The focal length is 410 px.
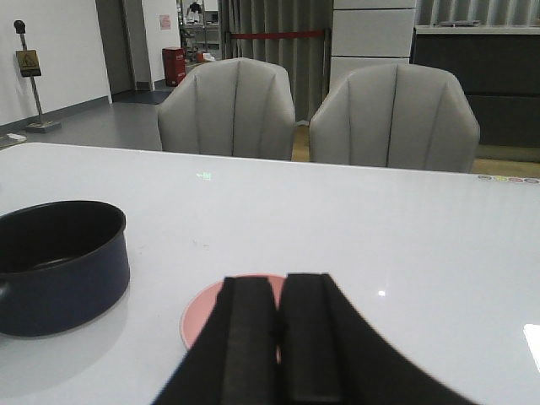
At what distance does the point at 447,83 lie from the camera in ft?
4.06

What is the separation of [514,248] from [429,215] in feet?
0.44

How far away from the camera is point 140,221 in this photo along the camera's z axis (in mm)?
693

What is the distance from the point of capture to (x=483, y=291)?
0.51 m

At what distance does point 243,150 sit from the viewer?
58.29 inches

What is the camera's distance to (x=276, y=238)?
2.082ft

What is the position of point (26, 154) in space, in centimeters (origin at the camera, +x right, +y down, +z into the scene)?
(-59.0, -9.3, 102.7)

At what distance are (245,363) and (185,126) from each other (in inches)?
55.79

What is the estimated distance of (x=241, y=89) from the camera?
1.45 metres

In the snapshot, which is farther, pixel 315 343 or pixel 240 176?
pixel 240 176

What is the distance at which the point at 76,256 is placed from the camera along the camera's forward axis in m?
0.58

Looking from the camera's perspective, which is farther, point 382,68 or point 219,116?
point 219,116

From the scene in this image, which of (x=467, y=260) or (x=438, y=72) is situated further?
(x=438, y=72)

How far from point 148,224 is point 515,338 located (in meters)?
0.52

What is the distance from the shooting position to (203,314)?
414 millimetres

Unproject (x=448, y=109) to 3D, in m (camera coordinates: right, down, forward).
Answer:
(0.523, -0.241, 1.209)

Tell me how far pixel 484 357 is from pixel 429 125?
95.7 cm

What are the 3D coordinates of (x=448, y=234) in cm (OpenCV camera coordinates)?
(27.6, 6.4, 63.7)

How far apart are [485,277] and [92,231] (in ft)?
1.72

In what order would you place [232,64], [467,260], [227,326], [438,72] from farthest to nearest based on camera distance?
1. [232,64]
2. [438,72]
3. [467,260]
4. [227,326]

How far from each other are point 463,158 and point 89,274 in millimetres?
1052

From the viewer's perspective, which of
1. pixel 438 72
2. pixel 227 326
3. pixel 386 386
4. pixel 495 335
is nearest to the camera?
pixel 386 386

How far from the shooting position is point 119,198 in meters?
0.78
